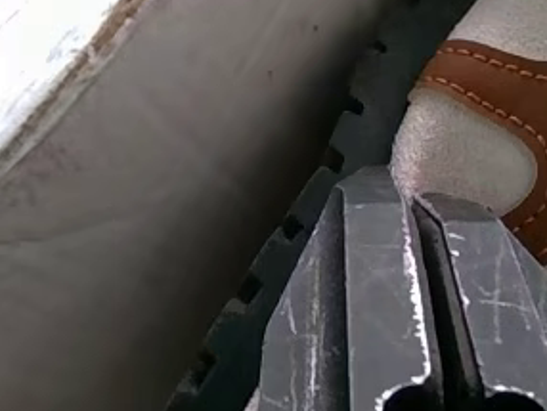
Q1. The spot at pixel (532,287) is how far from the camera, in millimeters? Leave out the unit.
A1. 74

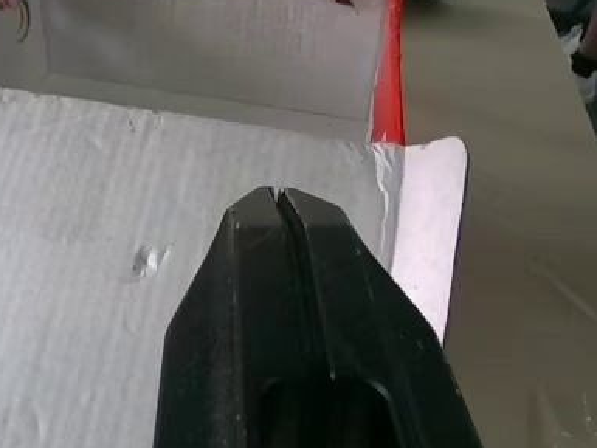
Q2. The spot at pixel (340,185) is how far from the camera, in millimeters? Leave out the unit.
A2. 138

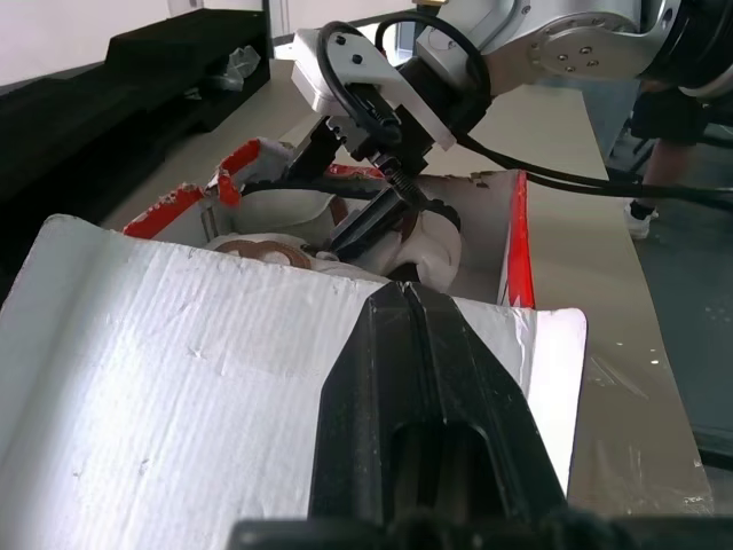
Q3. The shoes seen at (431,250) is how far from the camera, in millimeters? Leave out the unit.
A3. 240

